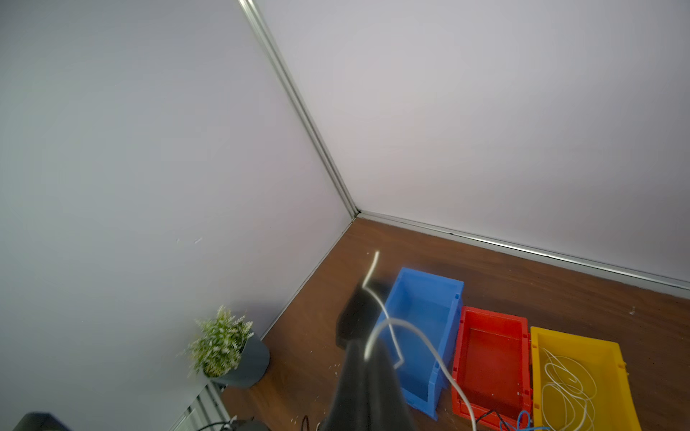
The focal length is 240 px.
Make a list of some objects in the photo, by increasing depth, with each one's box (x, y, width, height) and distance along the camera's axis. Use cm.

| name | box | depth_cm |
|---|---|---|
| yellow plastic bin | [531, 327, 110, 104] | 38.9 |
| red plastic bin | [452, 307, 80, 123] | 50.9 |
| potted plant | [185, 306, 85, 82] | 60.6 |
| blue plastic bin | [380, 268, 84, 152] | 62.2 |

